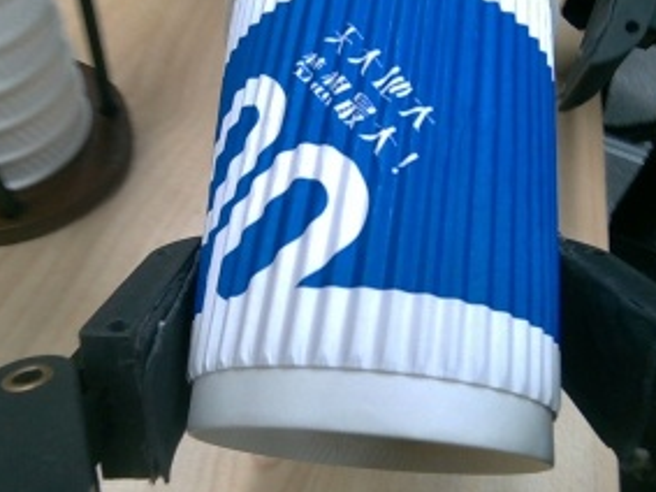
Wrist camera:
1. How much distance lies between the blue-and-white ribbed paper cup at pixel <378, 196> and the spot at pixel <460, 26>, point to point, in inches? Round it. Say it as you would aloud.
One inch.
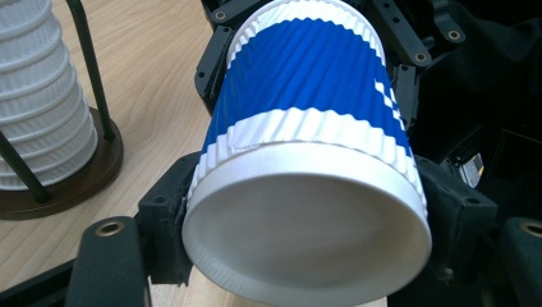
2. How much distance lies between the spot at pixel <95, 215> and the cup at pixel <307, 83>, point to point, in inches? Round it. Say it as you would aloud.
Eight inches.
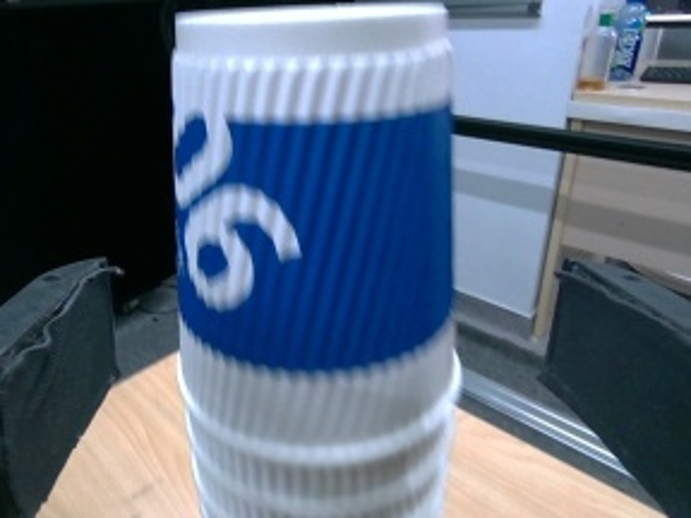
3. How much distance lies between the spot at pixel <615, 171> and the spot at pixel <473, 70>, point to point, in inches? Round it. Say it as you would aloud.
Eighteen inches.
